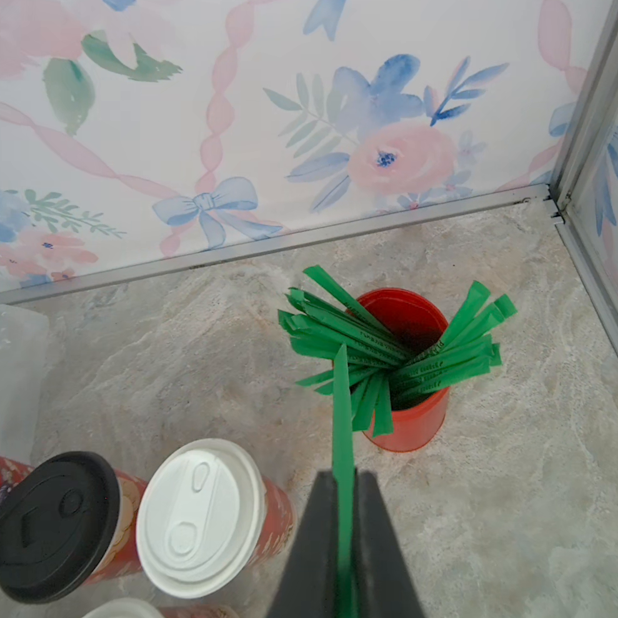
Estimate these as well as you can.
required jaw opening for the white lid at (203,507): 0.086 m.
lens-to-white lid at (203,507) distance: 0.285 m.
